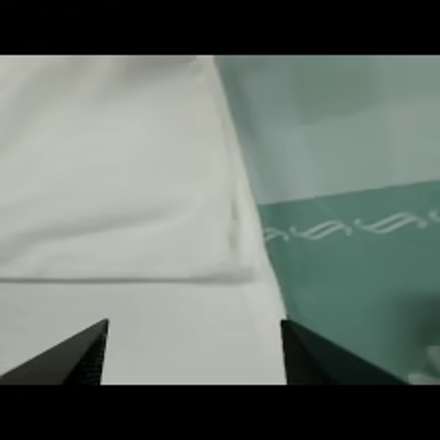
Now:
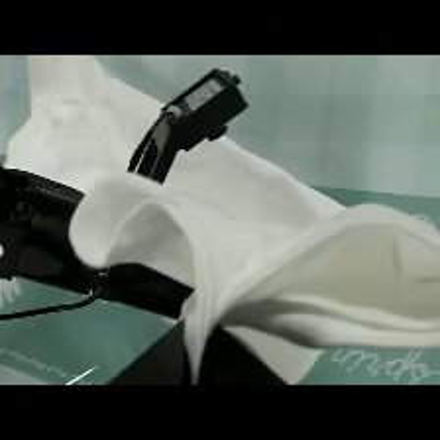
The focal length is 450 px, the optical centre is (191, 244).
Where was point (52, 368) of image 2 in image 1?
out of view
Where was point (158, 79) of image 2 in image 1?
out of view
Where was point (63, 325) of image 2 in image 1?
out of view
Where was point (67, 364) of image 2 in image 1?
out of view
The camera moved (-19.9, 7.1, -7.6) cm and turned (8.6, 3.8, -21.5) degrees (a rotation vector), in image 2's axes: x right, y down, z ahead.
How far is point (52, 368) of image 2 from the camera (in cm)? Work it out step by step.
Same point in image 1: out of view, so can't triangulate
Depth ≈ 54.9 cm
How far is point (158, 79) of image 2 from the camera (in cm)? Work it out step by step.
Same point in image 1: out of view, so can't triangulate
Depth ≈ 47.7 cm
